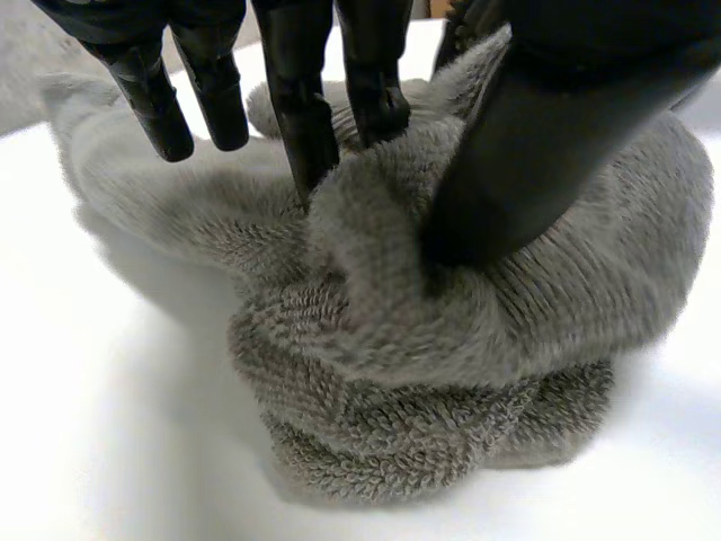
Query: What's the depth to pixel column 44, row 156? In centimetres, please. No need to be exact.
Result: Roughly 50 centimetres.
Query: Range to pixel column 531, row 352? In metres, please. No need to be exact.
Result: Close to 0.15 metres.
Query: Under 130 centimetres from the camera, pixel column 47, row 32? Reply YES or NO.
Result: YES
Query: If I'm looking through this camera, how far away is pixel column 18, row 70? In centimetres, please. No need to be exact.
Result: The camera is 55 centimetres from pixel column 18, row 70.
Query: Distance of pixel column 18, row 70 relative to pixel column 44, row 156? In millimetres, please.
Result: I'd say 149 millimetres.
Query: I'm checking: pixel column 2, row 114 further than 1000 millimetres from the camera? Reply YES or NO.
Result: NO
